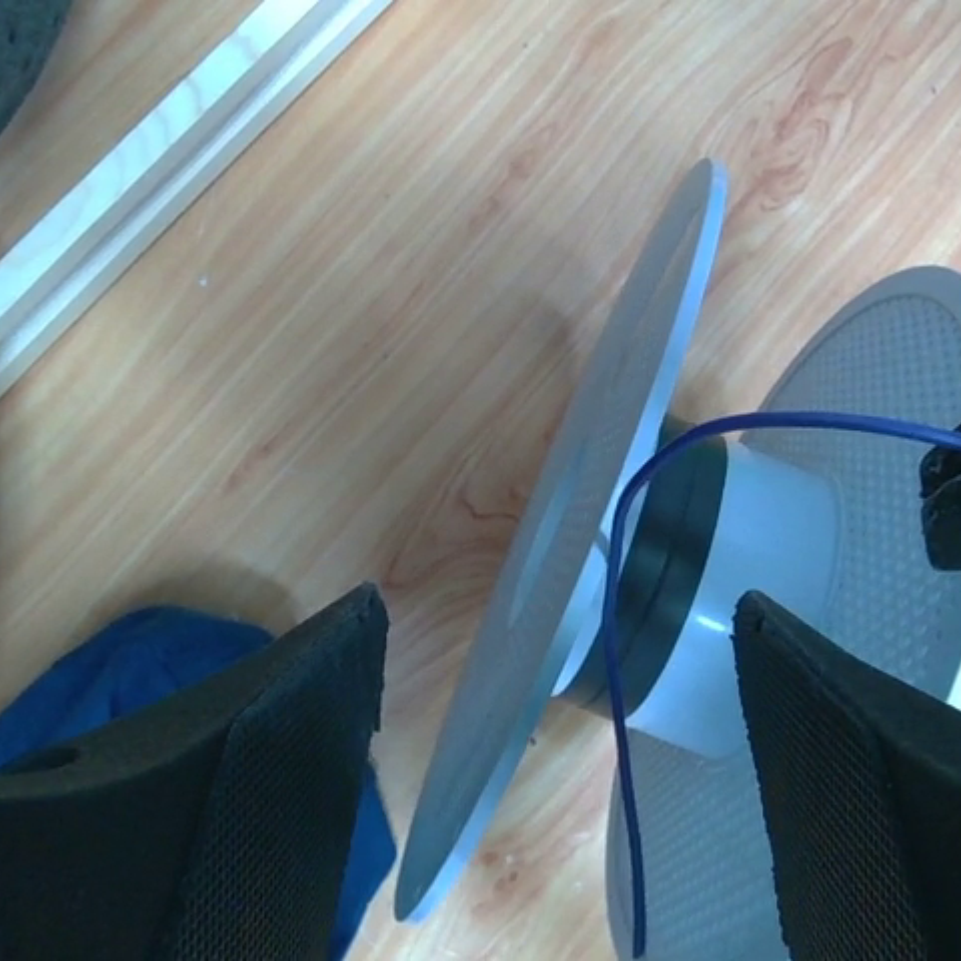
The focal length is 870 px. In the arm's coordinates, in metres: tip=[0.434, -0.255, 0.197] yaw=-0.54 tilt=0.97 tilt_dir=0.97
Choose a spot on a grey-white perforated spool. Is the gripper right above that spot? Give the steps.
Grey-white perforated spool: pixel (911, 355)
Spot straight below the gripper: (553, 596)
Gap right in the image ≈ 0.086 m
Gap up in the image ≈ 0.056 m
Image right, in the arm's axes = (cos(yaw), sin(yaw)) = (cos(-0.54), sin(-0.54)) = (0.858, -0.514)
Image up, in the arm's axes = (-sin(yaw), cos(yaw)) = (0.514, 0.858)
Move = gap right · image right + gap up · image up = 0.086 · (0.858, -0.514) + 0.056 · (0.514, 0.858) = (0.103, 0.004) m
New position = tip + move = (0.434, -0.255) + (0.103, 0.004) = (0.537, -0.251) m
Distance to move = √(0.103² + 0.004²) = 0.103 m
Lined up (within 0.02 m)? 0.103 ≥ 0.02, so no
